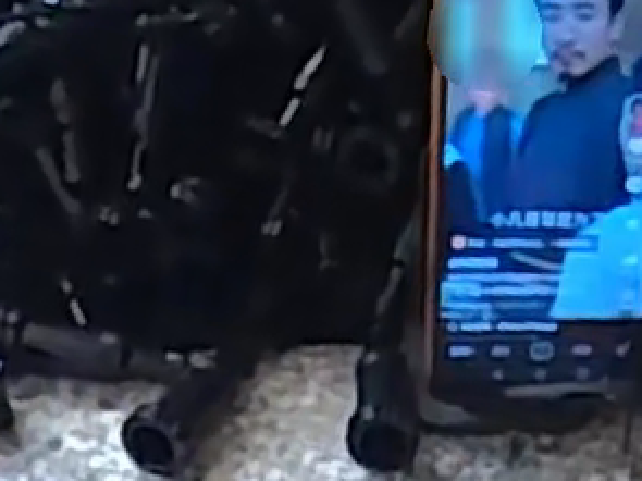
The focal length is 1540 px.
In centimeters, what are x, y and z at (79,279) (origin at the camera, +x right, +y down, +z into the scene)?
(-9.0, 1.5, 59.8)

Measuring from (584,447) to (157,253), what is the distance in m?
0.171

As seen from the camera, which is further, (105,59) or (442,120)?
(105,59)

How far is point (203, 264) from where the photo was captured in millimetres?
570

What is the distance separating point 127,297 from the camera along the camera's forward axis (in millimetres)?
582

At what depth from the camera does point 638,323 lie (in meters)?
0.527

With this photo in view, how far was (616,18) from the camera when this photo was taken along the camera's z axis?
499mm

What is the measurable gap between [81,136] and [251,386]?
0.361 feet

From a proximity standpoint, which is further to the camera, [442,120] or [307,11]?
[307,11]

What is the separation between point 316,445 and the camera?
537mm

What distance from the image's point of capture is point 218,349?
56.3 cm

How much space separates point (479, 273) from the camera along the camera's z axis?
517 millimetres

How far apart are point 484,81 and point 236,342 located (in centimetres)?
13.9

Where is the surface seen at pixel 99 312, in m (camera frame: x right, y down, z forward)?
(-0.082, 0.027, 0.586)

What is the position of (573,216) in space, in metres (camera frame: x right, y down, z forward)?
(0.085, -0.008, 0.516)

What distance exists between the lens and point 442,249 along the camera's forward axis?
515 mm

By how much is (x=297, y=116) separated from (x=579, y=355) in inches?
5.69

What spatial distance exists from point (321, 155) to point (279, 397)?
0.315 ft

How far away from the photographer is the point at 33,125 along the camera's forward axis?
57.9cm

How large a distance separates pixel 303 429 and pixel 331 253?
0.075m
